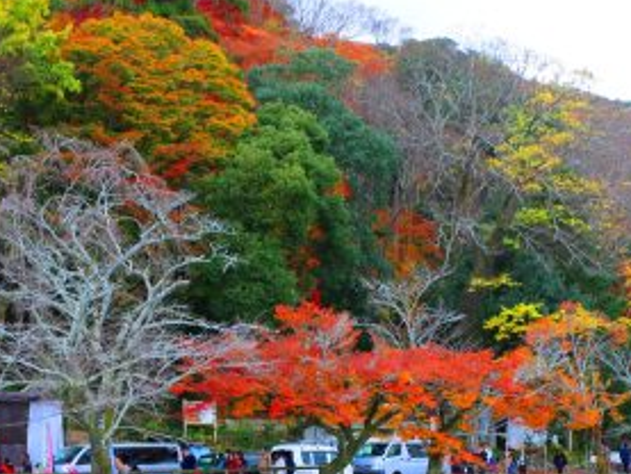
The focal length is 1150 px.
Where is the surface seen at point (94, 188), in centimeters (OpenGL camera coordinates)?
(-683, 153, -3521)

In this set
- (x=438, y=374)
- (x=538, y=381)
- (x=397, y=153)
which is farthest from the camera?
(x=397, y=153)

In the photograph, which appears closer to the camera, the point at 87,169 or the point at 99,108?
the point at 87,169

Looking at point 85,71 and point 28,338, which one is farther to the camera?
point 85,71

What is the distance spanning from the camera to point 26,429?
111 ft

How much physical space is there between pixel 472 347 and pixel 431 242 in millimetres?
5593

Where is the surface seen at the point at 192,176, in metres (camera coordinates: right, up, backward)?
(-4.41, 2.16, -41.14)

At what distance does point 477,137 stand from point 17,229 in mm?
25082

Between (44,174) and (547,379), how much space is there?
1822 cm

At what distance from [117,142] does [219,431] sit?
474 inches

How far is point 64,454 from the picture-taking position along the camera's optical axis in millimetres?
34269

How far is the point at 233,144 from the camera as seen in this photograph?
4240 cm

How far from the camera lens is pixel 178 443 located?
37193 mm

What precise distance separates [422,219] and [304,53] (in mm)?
9353

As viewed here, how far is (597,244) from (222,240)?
18714 millimetres

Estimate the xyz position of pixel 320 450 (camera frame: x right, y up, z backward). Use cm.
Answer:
(15, -737, -3978)

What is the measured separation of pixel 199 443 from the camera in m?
39.2

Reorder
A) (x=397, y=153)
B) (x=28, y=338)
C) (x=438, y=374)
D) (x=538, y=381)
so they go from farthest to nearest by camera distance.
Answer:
(x=397, y=153) → (x=538, y=381) → (x=438, y=374) → (x=28, y=338)

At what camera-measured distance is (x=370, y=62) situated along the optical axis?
60.7 meters

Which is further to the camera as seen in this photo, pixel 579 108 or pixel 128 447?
pixel 579 108

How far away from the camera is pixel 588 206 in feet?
165

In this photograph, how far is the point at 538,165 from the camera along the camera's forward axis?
49.1 m

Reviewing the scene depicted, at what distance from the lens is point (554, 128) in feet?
165
